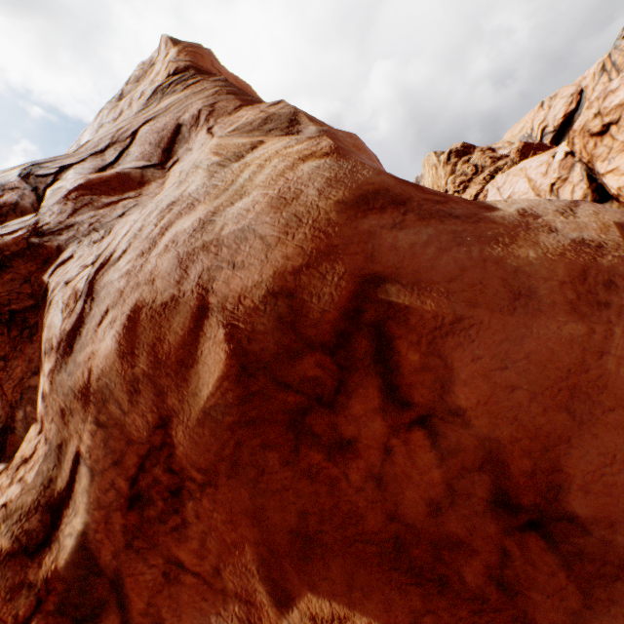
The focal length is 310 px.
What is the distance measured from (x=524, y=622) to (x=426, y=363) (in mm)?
2613

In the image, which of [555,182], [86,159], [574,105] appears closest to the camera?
[86,159]

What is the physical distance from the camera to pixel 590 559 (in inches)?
119

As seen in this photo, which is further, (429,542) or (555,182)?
(555,182)

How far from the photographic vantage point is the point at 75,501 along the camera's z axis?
196 inches

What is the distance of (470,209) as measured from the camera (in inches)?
160

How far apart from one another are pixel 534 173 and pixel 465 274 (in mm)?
41077

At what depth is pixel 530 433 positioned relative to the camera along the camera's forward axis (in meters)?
3.14

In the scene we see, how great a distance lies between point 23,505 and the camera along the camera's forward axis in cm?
533

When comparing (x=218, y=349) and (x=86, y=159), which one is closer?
(x=218, y=349)

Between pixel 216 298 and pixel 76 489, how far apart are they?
4.08 m

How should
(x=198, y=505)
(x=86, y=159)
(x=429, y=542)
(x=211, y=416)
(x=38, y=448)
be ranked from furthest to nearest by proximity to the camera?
(x=86, y=159), (x=38, y=448), (x=198, y=505), (x=211, y=416), (x=429, y=542)

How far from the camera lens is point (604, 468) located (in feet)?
9.99

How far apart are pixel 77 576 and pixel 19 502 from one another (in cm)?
191

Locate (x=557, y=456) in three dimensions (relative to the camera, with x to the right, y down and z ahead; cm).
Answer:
(246, 145, 313)

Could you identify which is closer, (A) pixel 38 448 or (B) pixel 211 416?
(B) pixel 211 416

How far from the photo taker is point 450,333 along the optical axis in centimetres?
318

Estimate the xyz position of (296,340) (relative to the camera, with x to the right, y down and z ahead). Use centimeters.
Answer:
(-17, 33, 358)

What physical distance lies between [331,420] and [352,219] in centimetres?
235

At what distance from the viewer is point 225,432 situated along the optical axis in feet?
13.0

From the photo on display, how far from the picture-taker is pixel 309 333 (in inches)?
139

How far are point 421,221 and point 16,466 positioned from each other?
27.1ft

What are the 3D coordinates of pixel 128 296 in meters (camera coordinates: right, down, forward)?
(-2.86, -0.24, 4.86)
